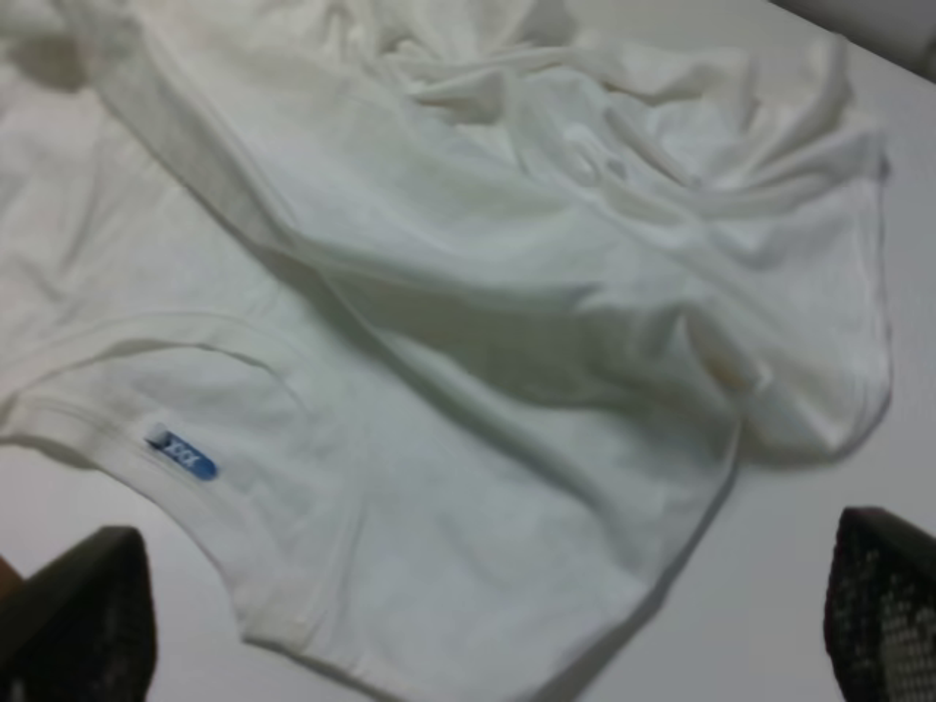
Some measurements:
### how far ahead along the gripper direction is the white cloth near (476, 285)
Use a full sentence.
The fingertips would come level with the white cloth near (476, 285) after a forward move of 26.5 centimeters.

